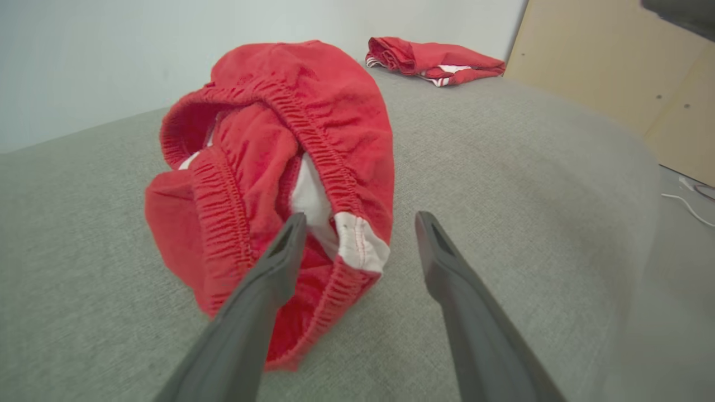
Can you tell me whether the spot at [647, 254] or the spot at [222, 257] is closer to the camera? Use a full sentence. Of the spot at [647, 254] and the spot at [222, 257], the one in front from the camera's view is the spot at [222, 257].
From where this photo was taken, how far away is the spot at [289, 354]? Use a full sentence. The depth of the spot at [289, 354] is 4.1 inches.
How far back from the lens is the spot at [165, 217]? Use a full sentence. By my estimate, the spot at [165, 217] is 4.9 inches from the camera.
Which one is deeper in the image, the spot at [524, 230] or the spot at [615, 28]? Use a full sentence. Of the spot at [615, 28] and the spot at [524, 230], the more remote from the camera is the spot at [615, 28].
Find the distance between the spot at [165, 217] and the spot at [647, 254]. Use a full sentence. A string stretched from the spot at [165, 217] to the spot at [647, 254] would measure 13.7 inches.
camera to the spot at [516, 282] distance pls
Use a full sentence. Along the camera's viewing axis, the spot at [516, 282] is 7.0 inches out.
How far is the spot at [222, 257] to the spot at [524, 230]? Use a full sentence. The spot at [524, 230] lies at a distance from the spot at [222, 257] of about 8.3 inches.
